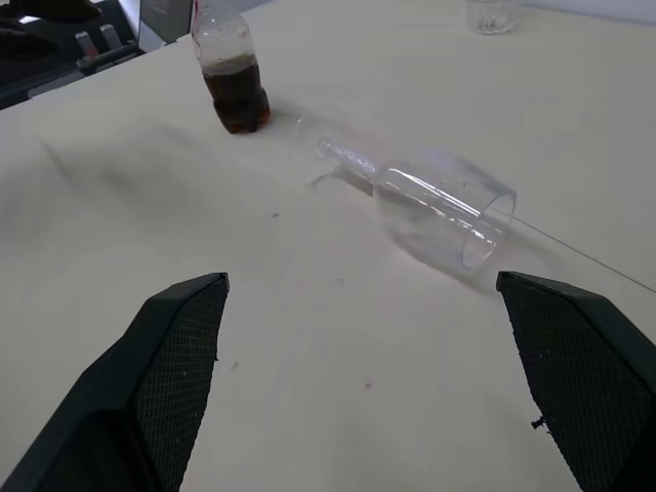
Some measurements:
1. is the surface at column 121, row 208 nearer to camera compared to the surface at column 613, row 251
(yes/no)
No
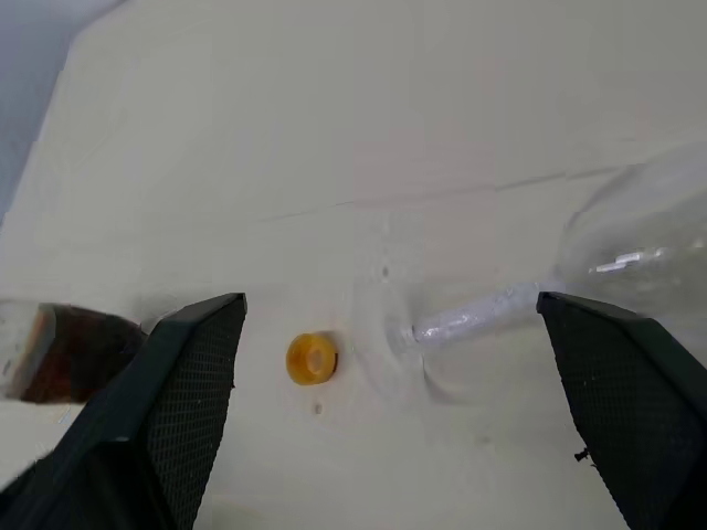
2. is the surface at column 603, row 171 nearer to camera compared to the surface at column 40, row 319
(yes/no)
Yes
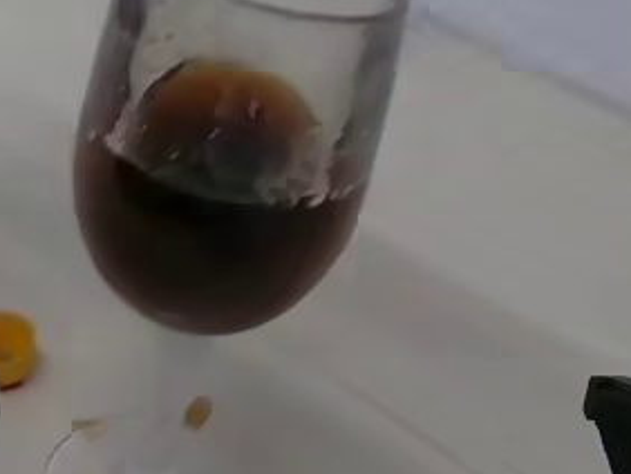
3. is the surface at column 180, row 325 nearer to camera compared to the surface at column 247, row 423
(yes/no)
Yes
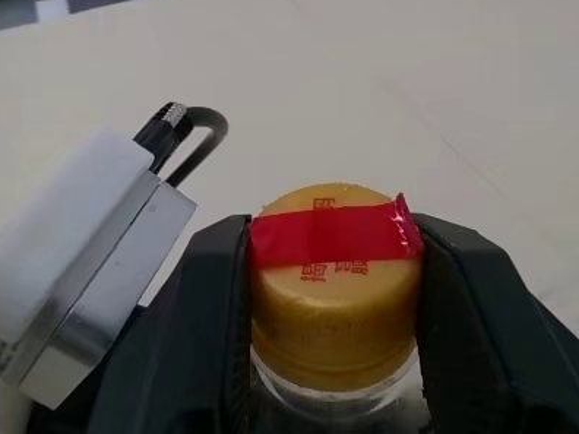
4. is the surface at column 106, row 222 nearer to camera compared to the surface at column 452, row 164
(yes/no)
Yes
